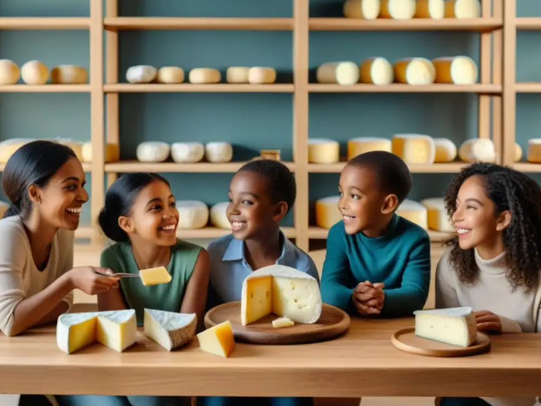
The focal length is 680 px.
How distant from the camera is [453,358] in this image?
1.21 meters

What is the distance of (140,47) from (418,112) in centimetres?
162

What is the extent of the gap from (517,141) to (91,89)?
2.39 m

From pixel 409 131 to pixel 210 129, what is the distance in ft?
3.73

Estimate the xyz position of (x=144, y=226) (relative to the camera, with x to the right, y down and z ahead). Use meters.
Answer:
(-0.28, 0.05, 1.52)

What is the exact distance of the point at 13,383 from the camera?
116 cm

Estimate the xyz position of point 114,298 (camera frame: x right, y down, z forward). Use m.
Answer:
(-0.35, 0.21, 1.52)

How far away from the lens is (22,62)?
151 inches

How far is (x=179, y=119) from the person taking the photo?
3.88m

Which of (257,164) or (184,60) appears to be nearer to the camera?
(257,164)

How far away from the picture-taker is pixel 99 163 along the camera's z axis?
3.54m

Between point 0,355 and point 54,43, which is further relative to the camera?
point 54,43

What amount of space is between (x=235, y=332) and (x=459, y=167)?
253cm

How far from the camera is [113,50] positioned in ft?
12.4

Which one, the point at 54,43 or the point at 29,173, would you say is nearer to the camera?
the point at 29,173

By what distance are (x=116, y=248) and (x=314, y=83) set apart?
2.37 m

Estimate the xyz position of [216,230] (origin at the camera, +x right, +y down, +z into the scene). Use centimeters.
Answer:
(-28, 15, 357)

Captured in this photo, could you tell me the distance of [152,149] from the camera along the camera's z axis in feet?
11.7

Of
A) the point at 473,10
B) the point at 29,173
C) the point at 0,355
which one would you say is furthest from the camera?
the point at 473,10

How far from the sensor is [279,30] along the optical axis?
3.81m

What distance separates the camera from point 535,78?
3.88 metres

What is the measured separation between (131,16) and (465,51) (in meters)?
1.90

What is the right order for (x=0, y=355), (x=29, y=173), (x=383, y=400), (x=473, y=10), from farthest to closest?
(x=473, y=10), (x=383, y=400), (x=29, y=173), (x=0, y=355)
